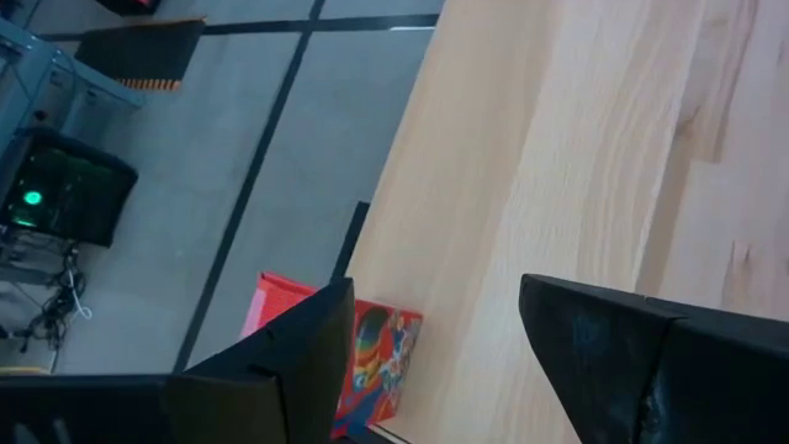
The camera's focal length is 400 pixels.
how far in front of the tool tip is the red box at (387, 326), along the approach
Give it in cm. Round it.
11

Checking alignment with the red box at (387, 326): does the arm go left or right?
left

